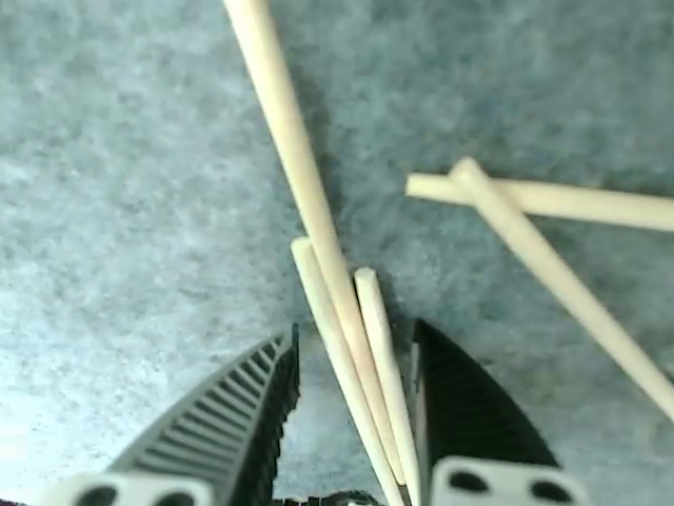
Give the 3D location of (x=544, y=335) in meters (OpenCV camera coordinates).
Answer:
(0.056, 0.023, 0.122)

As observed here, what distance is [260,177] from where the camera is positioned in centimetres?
9.8

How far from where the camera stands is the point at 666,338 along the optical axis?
11.5cm

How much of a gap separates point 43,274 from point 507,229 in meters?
0.119

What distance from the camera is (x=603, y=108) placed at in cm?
7.6

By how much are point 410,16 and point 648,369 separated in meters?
0.103

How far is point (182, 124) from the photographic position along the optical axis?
0.300 feet

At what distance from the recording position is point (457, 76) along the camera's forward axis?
0.248 feet

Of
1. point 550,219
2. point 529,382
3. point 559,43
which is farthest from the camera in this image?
point 529,382

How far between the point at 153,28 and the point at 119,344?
0.102m

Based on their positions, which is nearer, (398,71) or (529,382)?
(398,71)

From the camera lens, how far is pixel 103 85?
0.088 m

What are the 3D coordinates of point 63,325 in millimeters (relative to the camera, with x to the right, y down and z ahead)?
(-79, 24, 146)

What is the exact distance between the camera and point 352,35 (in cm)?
7.4

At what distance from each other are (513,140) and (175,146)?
0.063 meters

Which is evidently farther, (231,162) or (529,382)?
(529,382)

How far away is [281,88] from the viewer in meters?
0.080

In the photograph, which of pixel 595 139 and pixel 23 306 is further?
pixel 23 306

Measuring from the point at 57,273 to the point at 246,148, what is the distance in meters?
0.073

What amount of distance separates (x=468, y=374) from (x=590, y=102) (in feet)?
0.188

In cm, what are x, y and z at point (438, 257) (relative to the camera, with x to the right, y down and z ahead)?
(2.5, 0.2, 10.7)

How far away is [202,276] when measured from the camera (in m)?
0.123

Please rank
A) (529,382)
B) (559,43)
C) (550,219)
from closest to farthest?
(559,43)
(550,219)
(529,382)
